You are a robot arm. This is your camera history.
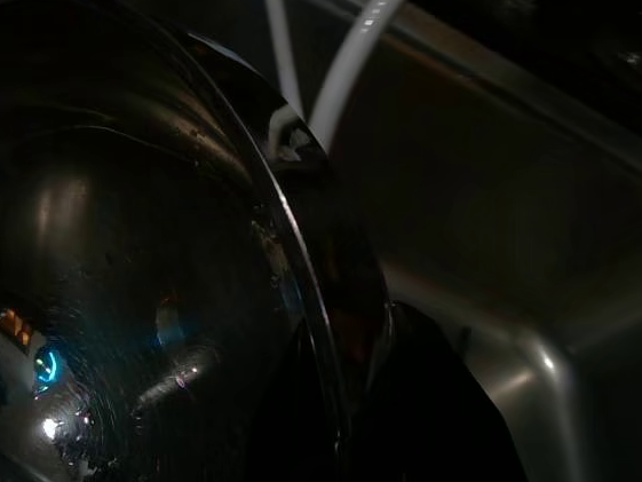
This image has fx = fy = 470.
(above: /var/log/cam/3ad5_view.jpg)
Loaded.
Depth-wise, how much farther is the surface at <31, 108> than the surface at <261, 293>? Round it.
0.02 m
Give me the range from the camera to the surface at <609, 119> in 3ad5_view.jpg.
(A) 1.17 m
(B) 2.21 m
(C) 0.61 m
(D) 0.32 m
D
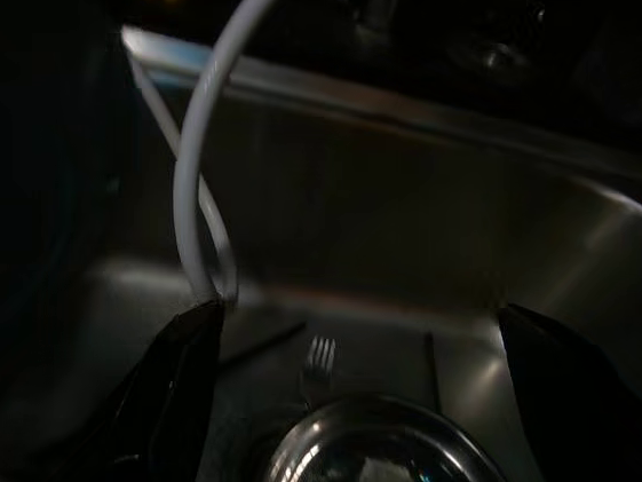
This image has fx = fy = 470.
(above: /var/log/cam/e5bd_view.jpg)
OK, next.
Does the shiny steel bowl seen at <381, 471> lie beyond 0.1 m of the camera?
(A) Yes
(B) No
A
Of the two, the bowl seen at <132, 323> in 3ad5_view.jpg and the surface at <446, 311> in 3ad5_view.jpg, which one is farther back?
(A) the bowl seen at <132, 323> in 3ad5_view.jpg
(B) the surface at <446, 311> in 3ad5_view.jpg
B
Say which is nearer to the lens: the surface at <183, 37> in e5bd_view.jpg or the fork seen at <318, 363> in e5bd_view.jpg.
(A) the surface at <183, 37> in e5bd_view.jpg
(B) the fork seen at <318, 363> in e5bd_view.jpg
A
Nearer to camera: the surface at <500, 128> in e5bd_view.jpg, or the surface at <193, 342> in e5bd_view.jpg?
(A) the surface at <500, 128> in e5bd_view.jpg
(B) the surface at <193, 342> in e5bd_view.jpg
B
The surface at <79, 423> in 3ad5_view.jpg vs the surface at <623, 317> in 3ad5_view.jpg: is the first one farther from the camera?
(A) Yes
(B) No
B
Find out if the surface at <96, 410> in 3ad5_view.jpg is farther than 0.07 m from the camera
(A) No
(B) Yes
B
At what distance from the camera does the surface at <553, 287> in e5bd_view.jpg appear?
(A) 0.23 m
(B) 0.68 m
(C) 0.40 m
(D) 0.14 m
C
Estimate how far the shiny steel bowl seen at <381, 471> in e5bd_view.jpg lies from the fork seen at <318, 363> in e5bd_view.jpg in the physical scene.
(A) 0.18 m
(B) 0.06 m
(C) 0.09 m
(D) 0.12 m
D
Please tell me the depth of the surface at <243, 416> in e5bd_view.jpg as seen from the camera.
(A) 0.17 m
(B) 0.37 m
B
